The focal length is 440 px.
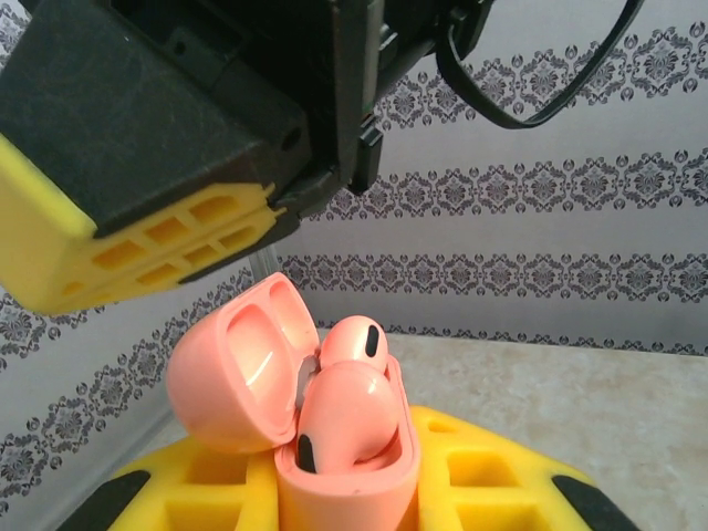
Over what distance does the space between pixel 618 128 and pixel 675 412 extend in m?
0.33

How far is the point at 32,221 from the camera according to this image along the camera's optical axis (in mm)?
82

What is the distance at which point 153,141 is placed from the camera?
0.266 ft

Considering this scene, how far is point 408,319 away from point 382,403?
0.70 m

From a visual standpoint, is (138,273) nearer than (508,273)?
Yes

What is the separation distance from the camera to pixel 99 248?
8.3 centimetres

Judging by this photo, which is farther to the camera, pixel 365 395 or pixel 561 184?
pixel 561 184

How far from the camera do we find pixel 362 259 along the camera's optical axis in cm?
73.9

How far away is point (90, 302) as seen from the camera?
0.337 feet

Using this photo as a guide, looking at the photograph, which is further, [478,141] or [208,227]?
[478,141]

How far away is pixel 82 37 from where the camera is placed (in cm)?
8.5

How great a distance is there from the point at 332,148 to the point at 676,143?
0.57 metres

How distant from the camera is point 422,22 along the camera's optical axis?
0.11m

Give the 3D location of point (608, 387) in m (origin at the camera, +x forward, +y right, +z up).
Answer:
(0.505, 0.307, -0.139)

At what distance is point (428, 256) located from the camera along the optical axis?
2.259 ft

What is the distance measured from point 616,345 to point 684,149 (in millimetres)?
280

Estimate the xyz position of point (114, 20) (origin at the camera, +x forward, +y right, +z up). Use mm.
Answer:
(86, -47, 50)

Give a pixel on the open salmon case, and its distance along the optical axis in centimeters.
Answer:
(353, 474), 6.2 centimeters
